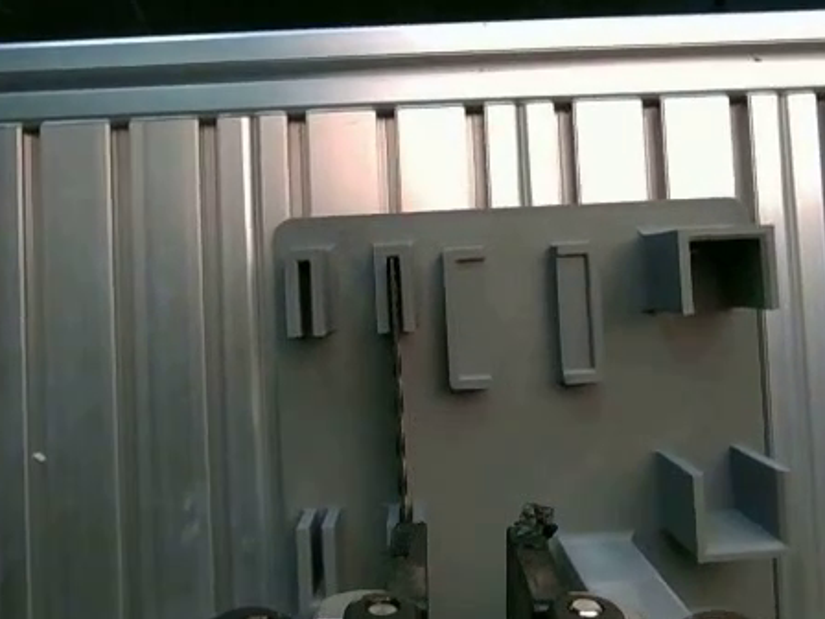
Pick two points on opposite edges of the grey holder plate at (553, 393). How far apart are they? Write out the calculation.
True size ≈ 20.7 cm
Edges: (282, 448), (762, 424)
Size in pixels = √((762 - 282)² + (448 - 424)²) = 481 px
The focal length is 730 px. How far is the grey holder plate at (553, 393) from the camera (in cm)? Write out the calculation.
Distance from the camera = focal length · true size / size in pixels = 730 · 20.7 / 481 = 31.4 cm
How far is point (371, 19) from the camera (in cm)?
111.9
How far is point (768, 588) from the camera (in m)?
0.313
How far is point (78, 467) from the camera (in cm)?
31.8
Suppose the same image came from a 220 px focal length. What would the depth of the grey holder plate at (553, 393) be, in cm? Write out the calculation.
Distance from the camera = focal length · true size / size in pixels = 220 · 20.7 / 481 = 9.5 cm
